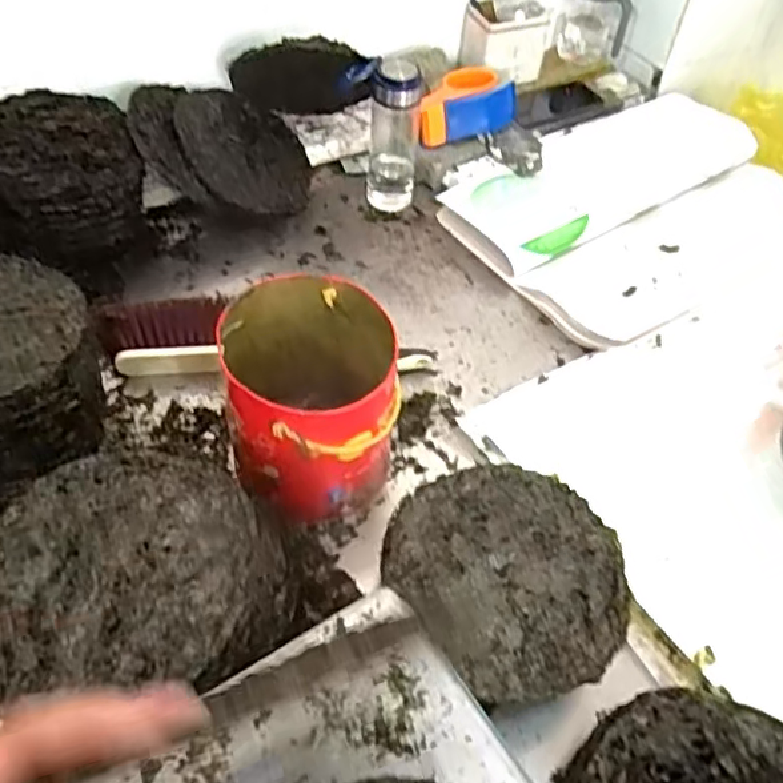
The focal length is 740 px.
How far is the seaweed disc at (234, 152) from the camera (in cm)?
102.0
